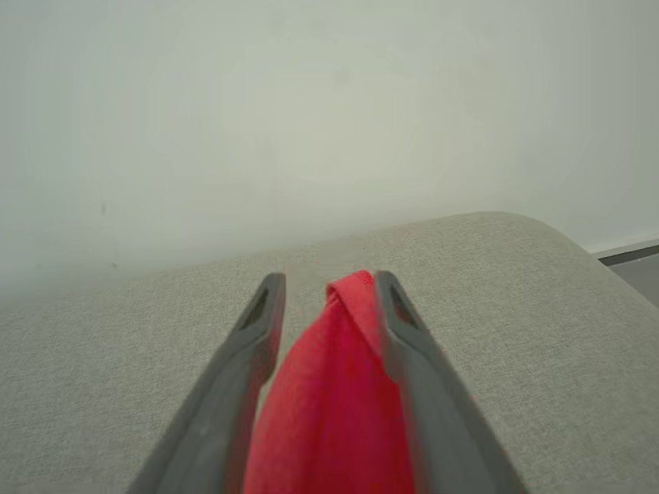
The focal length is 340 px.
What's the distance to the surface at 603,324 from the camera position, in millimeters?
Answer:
From the viewpoint of this photo, the surface at 603,324 is 232 mm away.
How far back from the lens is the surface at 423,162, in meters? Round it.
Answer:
In camera coordinates, the surface at 423,162 has a depth of 0.51 m.
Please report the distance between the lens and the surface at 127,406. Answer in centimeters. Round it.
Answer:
Relative to the camera, the surface at 127,406 sits at a depth of 20 cm.
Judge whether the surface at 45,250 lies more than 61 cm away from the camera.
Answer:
Nope
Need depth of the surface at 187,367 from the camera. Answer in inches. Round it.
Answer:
In camera coordinates, the surface at 187,367 has a depth of 9 in.
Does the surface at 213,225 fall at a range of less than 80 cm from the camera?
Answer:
Yep
